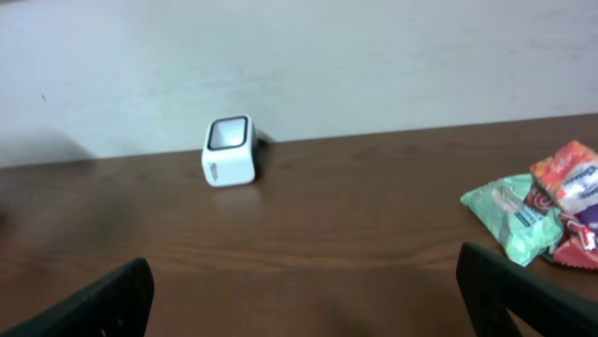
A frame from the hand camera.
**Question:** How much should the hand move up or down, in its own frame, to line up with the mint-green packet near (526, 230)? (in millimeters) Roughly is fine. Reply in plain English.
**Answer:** Shift 111 millimetres down.

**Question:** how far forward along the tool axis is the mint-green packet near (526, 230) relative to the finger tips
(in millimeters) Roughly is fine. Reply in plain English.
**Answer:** 177 millimetres.

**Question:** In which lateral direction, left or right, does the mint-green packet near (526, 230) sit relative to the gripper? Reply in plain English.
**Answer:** Right for the mint-green packet near (526, 230).

